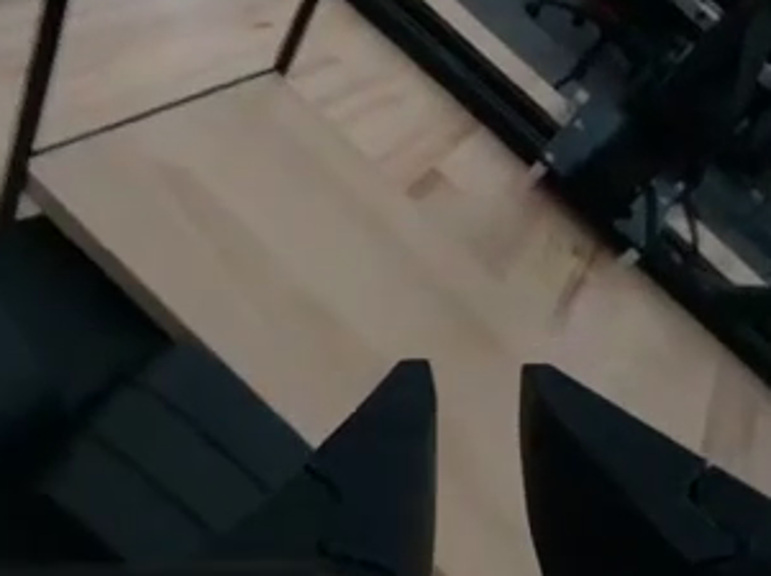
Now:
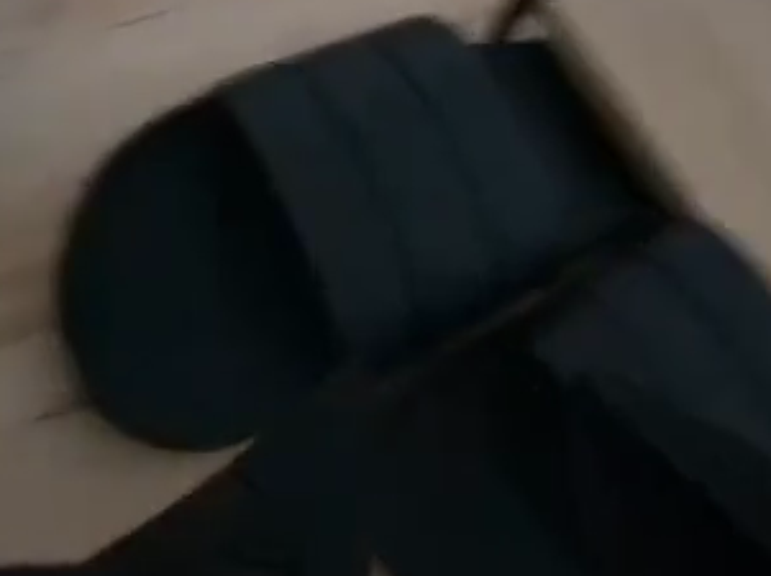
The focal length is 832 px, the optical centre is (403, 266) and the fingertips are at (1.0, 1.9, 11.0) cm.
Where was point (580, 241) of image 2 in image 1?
[90, 389]
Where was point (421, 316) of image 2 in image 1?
out of view
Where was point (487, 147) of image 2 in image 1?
out of view
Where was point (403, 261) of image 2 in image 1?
out of view
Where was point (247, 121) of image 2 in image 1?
out of view
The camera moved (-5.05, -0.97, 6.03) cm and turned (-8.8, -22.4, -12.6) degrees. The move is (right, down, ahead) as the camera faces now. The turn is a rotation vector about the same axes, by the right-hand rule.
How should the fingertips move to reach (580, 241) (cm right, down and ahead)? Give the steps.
Match in image 1: (90, 389)
Lens distortion: small
With the camera's turn undone = (90, 389) rotated by (8.8, 22.4, 12.6) degrees = (424, 224)
Disparity in x = 424 - 580 = -156 px
Pixels from centre = 424 - 403 = 21 px
Depth = (focal length * move right - pixels from centre * move ahead) / disparity = (832 * (-5.05) - 21 * 6.03) / (-156) = (-4201.6 - 126.63) / (-156) = -4328.23 / (-156) = 27.7 cm
Right of the camera = (x - centre x) * depth / focal length = (580 - 403) * 27.7 / 832 = 5.9 cm
Down from the camera = (y - centre y) * depth / focal length = (241 - 266) * 27.7 / 832 = -0.8 cm
Offset = (right, down, depth) - fingertips = (5.9, -0.8, 27.7) - (1.0, 1.9, 11.0) = (4.9, -2.7, 16.7) cm
If I closed now, would that point be between the fingertips? no
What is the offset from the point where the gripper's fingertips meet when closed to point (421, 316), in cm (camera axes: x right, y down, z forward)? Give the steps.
Match in image 1: out of view, so can't triangulate
Depth by eye ≈ 22.2 cm
Right of the camera = (x - centre x) * depth / focal length = (421 - 403) * 22.2 / 832 = 0.5 cm
Down from the camera = (y - centre y) * depth / focal length = (316 - 266) * 22.2 / 832 = 1.3 cm
Offset = (right, down, depth) - fingertips = (0.5, 1.3, 22.2) - (1.0, 1.9, 11.0) = (-0.5, -0.6, 11.2) cm
If I closed now, would that point be between the fingertips? no
